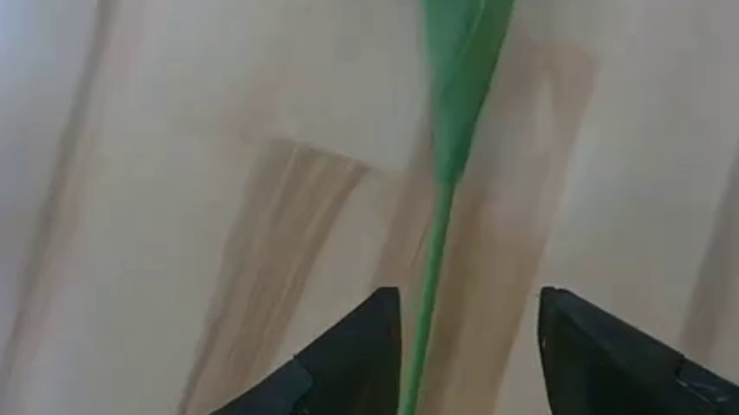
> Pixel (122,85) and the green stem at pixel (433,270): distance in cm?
It comes to 10.7 cm.
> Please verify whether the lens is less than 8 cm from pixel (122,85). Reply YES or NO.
NO
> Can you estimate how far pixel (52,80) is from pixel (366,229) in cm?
Around 10.5 cm.
